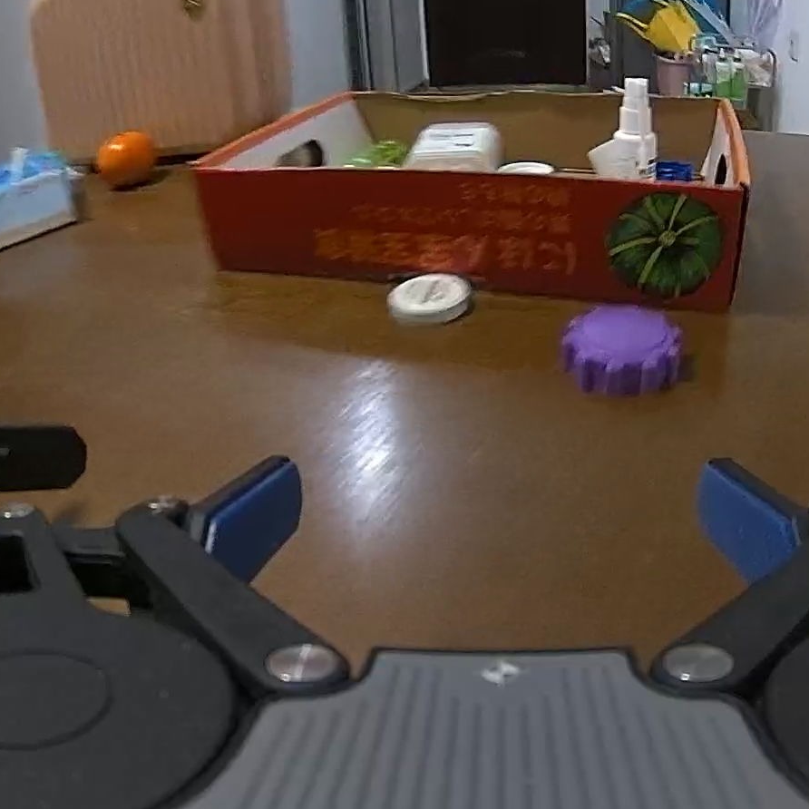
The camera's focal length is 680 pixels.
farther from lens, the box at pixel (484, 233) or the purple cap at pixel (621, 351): The box.
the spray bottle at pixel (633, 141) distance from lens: 16.1 inches.
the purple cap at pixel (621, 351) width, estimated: 2.1 inches.
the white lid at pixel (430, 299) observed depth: 13.4 inches.
